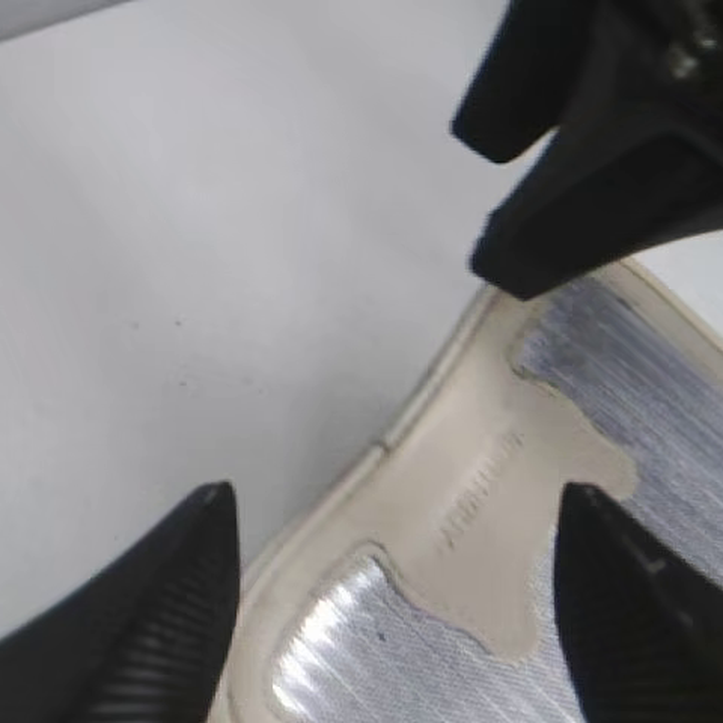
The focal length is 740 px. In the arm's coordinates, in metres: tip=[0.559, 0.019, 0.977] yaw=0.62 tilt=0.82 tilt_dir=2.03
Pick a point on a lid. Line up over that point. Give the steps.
Lid: at (502, 514)
Where the gripper would land: (340, 603)
Gap right in the picture: about 0.043 m
Gap up in the picture: about 0.023 m
Picture right, in the arm's axes = (cos(yaw), sin(yaw)) = (cos(0.62), sin(0.62)) = (0.814, 0.581)
Picture up, in the arm's axes = (-sin(yaw), cos(yaw)) = (-0.581, 0.814)
Move = gap right * picture right + gap up * picture up = 0.043 * (0.814, 0.581) + 0.023 * (-0.581, 0.814) = (0.022, 0.044) m
Goal = tip + move = (0.559, 0.019) + (0.022, 0.044) = (0.581, 0.063) m
Length of the move = sqrt(0.022^2 + 0.044^2) = 0.049 m
Lined up to begin with (within 0.02 m)? 0.049 >= 0.02, so no
